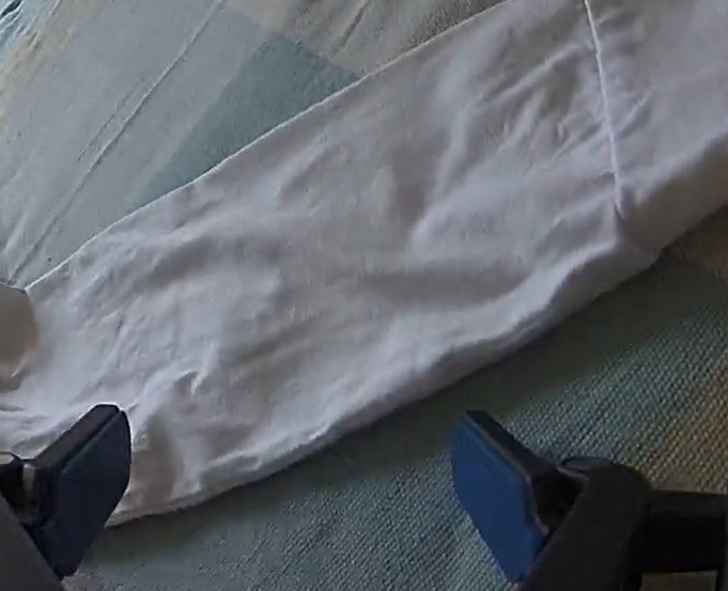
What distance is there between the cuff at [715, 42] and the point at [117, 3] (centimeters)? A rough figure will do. 41 centimetres
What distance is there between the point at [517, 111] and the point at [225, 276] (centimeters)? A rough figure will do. 10 centimetres
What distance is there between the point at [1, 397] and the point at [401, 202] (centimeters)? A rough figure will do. 19 centimetres
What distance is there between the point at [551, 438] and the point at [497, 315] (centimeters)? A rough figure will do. 3 centimetres
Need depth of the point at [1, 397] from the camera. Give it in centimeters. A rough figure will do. 29 centimetres
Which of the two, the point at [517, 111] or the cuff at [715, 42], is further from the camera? the point at [517, 111]
